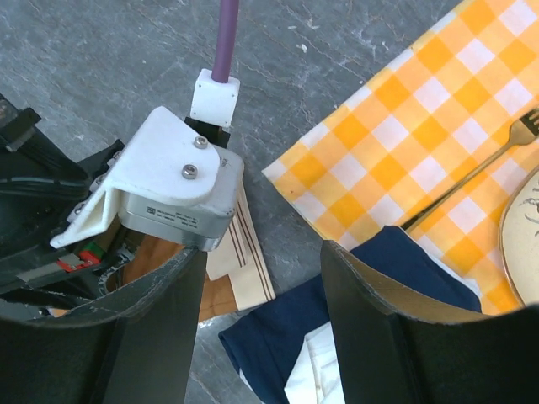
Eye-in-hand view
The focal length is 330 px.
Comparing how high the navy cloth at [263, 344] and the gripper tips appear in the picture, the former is lower.
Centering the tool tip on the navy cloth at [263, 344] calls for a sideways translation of 0.2 centimetres to the left.
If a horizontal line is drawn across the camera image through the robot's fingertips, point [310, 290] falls below it.
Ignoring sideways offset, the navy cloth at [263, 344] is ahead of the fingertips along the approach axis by 1.0 centimetres.
